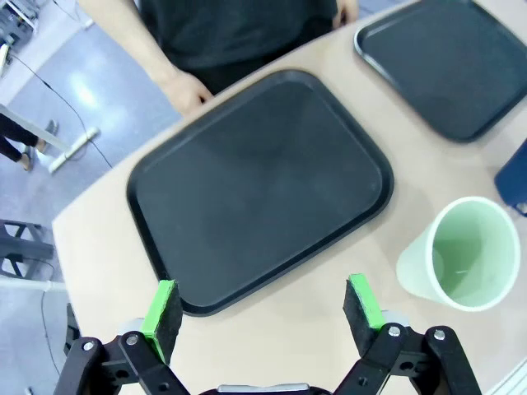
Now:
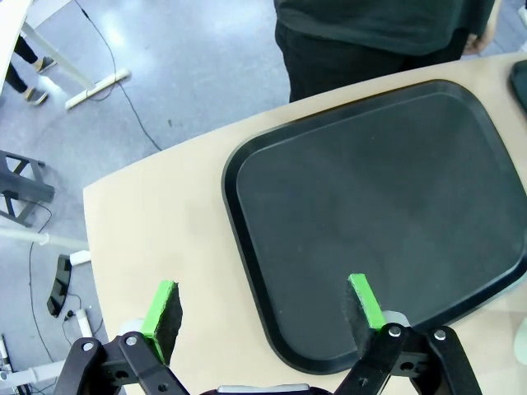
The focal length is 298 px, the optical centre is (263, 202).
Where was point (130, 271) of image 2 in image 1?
[86, 269]
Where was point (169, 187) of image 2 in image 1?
[102, 205]
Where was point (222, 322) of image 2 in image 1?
[142, 290]
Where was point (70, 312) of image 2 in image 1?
hidden
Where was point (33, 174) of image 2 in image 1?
[31, 235]
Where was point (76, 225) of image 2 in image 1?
hidden
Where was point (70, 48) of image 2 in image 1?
[43, 117]
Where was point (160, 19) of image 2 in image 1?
[116, 75]
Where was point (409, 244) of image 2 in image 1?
[260, 205]
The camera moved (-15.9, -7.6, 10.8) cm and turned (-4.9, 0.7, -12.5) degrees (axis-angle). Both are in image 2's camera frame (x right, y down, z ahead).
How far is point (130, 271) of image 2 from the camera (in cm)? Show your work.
Same point in image 1: (86, 269)
Lens distortion: too large to triangulate
Estimated depth ≈ 32.9 cm
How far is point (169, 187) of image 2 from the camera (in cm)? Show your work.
Same point in image 1: (102, 205)
Lens distortion: too large to triangulate
Estimated depth ≈ 34.5 cm
